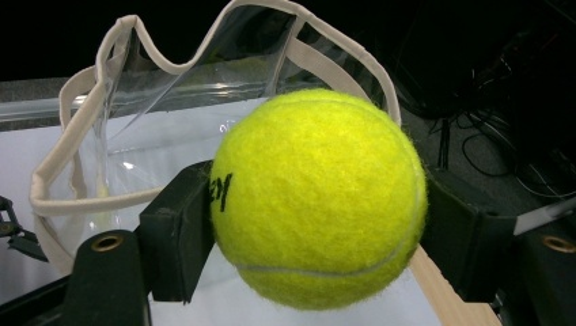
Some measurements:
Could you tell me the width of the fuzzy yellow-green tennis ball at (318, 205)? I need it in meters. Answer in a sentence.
Width-wise, the fuzzy yellow-green tennis ball at (318, 205) comes in at 0.060m.
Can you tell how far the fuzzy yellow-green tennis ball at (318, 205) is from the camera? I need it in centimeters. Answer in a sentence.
The range from the camera to the fuzzy yellow-green tennis ball at (318, 205) is 7.0cm.
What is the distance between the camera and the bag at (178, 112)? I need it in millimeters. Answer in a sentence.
From the viewpoint of this photo, the bag at (178, 112) is 448mm away.
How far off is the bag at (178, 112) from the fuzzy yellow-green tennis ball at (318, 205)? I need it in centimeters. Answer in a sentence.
In the real scene, the fuzzy yellow-green tennis ball at (318, 205) and the bag at (178, 112) are separated by 42.5cm, point to point.
